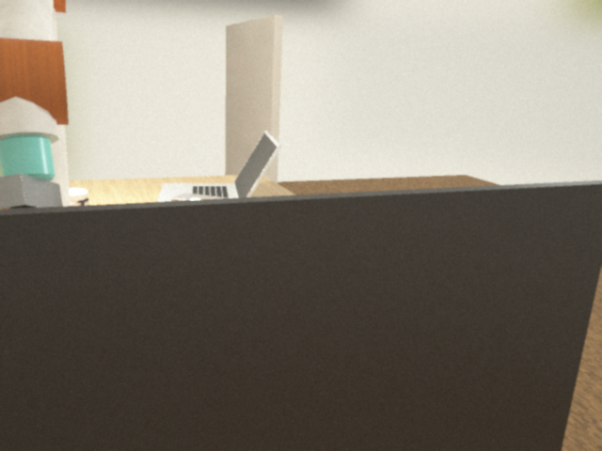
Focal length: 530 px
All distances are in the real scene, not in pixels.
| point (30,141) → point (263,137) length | 1.192 metres |
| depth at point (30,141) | 0.602 metres |
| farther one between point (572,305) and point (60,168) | Point (60,168) |
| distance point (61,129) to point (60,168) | 0.066 metres |
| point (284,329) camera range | 0.581 metres |
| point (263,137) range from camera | 1.764 metres |
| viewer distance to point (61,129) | 0.894 metres |
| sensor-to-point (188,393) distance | 0.558 metres |
